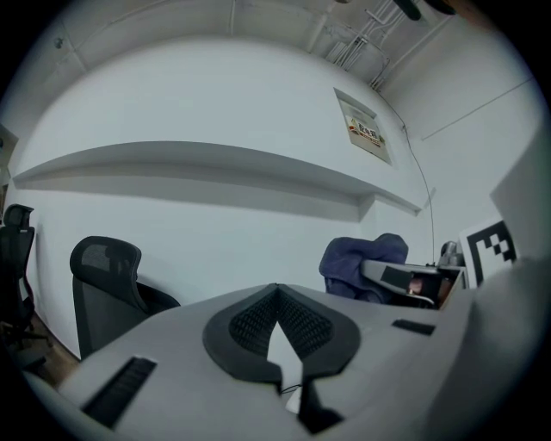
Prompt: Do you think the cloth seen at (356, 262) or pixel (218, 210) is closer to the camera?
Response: the cloth seen at (356, 262)

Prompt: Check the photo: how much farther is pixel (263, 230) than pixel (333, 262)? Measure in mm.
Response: approx. 337 millimeters

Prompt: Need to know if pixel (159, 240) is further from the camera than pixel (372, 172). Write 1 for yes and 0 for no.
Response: 0

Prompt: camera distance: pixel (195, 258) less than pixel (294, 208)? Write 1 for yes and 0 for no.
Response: 1

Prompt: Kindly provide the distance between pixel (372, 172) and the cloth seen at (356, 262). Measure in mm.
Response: approx. 571 millimeters

